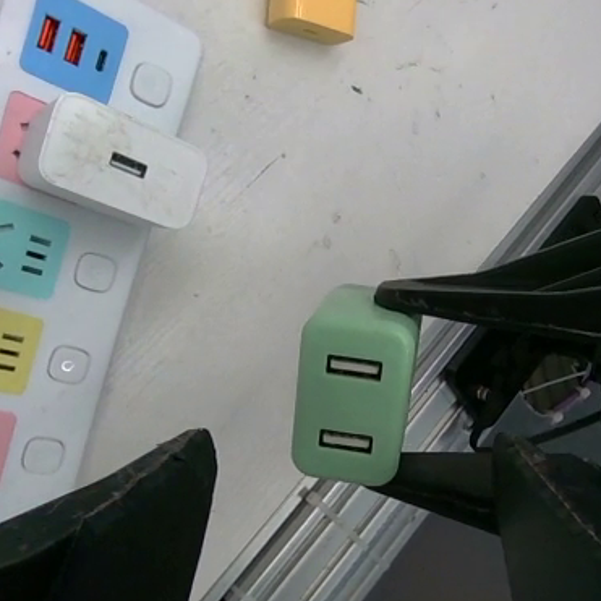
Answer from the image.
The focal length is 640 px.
Would you say my fingertips are to the right of the power strip near x=26, y=272?
Answer:
Yes.
Quick one: left or right to line the gripper up with the charger near x=88, y=154?
Answer:
Left.
From the charger near x=88, y=154, is the power strip near x=26, y=272 down or up in the frame?
Answer:
Down.
would the gripper's fingertips end up beyond the charger near x=88, y=154 after going 5 centimeters forward?
Answer:
No.
